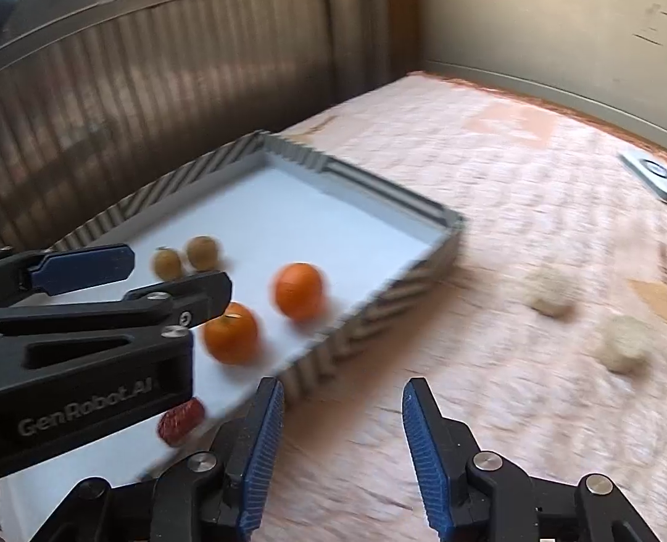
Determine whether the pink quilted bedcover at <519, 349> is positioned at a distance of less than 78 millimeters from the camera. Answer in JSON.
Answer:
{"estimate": false}
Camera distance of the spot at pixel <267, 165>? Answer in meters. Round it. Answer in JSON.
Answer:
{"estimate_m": 0.35}
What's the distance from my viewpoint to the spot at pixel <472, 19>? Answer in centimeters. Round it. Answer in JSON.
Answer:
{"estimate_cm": 60}
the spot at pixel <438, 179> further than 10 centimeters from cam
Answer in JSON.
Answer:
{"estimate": true}
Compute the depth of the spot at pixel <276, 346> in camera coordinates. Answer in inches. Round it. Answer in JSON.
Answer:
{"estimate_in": 8}
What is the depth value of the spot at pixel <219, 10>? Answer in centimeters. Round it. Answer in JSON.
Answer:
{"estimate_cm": 40}
